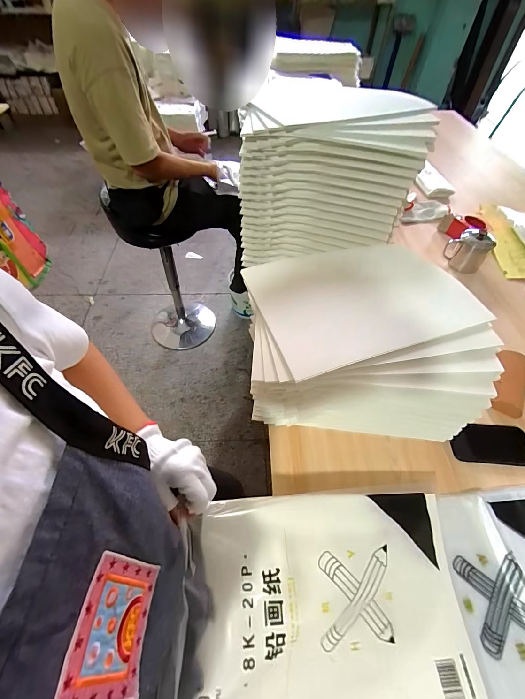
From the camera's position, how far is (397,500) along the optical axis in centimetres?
48.7

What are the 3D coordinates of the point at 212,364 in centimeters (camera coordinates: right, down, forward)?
(-28.5, 8.4, 174.1)

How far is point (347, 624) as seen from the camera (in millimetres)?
389

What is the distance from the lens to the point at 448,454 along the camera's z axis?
1.937 feet

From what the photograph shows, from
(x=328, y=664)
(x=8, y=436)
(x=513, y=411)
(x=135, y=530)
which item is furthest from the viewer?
(x=513, y=411)

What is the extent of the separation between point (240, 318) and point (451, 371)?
61.48 inches

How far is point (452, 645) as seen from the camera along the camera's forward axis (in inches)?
16.44

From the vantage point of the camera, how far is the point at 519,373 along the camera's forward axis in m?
0.684

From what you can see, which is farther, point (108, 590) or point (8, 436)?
point (108, 590)

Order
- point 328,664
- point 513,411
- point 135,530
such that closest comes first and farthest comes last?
point 135,530, point 328,664, point 513,411

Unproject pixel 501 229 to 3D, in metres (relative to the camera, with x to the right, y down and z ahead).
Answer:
(0.809, -0.406, 1.033)

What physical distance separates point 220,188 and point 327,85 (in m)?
0.893

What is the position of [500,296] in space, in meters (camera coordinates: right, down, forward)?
(0.702, -0.157, 0.903)

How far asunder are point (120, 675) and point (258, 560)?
0.198 meters

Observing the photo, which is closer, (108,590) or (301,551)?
(108,590)

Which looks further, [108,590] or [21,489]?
[108,590]

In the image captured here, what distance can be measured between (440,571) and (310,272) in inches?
20.70

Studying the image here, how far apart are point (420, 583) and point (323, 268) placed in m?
0.533

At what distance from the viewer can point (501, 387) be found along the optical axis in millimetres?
657

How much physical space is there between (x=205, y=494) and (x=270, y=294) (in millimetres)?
345

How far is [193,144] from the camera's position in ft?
3.959

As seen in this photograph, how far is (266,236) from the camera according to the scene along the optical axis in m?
0.833

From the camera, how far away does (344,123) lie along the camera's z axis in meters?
0.625
